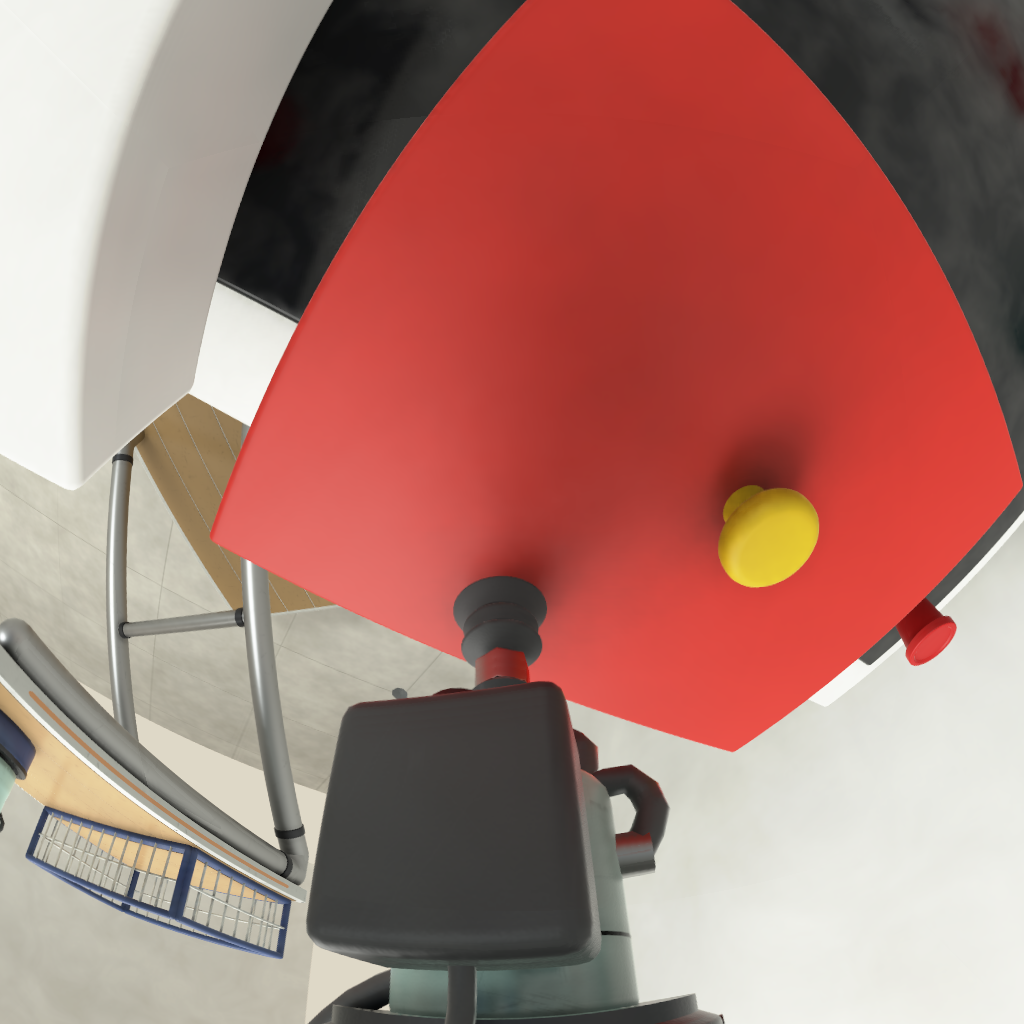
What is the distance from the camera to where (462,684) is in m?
1.804

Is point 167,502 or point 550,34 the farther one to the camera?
point 167,502

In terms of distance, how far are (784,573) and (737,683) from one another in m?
0.073

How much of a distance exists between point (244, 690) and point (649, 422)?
2224 millimetres

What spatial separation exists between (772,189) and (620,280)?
0.127ft

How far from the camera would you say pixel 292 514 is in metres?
0.112

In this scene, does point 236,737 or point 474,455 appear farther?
point 236,737

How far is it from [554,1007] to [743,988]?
47.00 inches

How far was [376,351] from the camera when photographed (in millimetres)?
93

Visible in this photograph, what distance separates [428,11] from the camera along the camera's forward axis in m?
0.154

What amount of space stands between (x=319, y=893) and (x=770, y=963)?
118.1 cm

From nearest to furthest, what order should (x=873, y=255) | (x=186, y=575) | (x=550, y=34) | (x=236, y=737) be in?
(x=550, y=34)
(x=873, y=255)
(x=186, y=575)
(x=236, y=737)

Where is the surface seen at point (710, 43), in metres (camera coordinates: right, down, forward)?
(0.037, -0.088, 0.061)

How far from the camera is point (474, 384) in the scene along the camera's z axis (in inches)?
3.89

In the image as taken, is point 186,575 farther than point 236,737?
No

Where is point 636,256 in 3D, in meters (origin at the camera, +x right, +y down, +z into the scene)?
(0.024, -0.048, 0.086)

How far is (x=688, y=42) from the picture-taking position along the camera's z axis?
0.201ft

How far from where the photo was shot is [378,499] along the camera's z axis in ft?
0.367

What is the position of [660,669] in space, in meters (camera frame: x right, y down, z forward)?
(0.048, 0.050, 0.153)

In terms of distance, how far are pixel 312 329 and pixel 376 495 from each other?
0.039 metres

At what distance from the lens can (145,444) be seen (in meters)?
1.052

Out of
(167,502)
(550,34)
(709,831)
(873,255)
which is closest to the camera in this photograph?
(550,34)

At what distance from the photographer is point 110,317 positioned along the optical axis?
105mm
